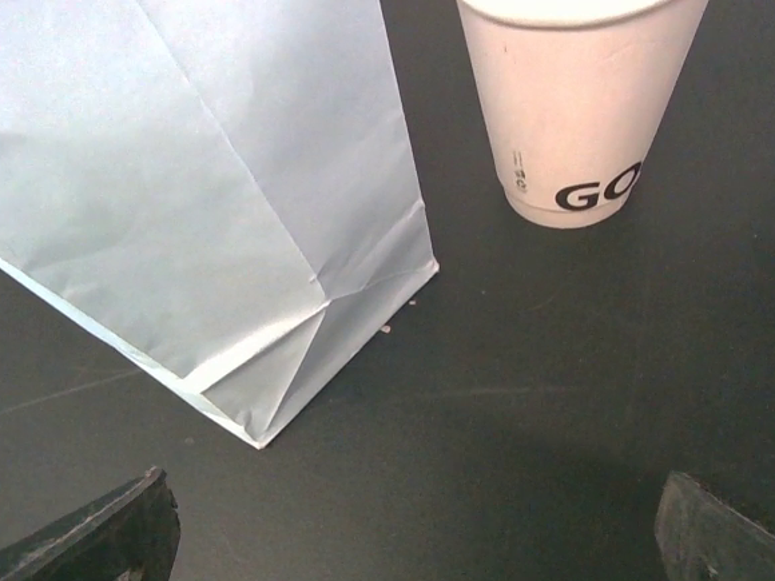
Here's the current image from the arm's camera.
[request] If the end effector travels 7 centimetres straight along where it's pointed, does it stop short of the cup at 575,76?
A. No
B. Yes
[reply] B.
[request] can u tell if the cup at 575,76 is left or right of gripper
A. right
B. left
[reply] A.
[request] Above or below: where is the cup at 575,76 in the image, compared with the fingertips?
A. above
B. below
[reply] A.
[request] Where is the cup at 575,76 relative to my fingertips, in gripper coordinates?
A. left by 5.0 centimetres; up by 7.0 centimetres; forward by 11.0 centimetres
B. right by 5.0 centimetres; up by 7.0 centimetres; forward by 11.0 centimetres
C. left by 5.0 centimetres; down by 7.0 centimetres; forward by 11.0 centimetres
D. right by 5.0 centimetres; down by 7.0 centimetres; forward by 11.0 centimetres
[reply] B.
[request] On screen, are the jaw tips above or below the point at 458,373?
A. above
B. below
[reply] B.
